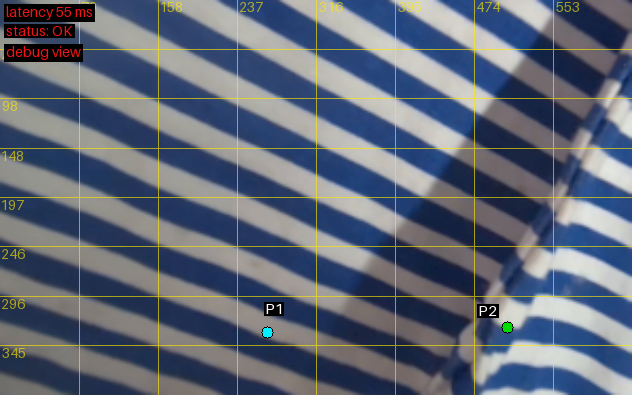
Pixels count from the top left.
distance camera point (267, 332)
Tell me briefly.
Depth: 11.3cm.
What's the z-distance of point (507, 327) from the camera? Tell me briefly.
10.3cm.
